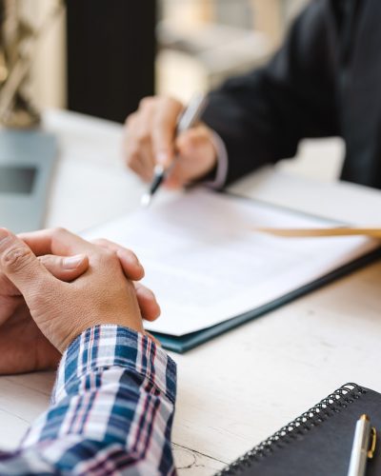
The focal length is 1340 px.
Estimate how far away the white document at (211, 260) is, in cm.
128.9
